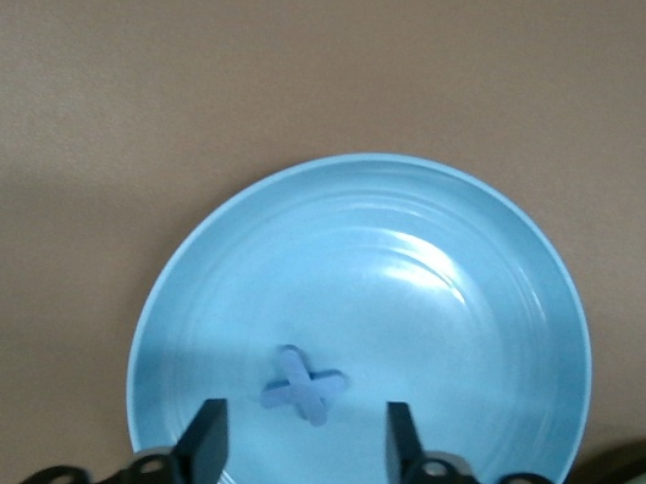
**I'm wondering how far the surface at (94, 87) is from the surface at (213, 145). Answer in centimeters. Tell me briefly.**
Roughly 5.4 cm.

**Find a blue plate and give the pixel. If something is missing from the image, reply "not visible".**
(479, 291)

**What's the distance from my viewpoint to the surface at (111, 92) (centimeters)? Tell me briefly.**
Looks like 20.4 cm.

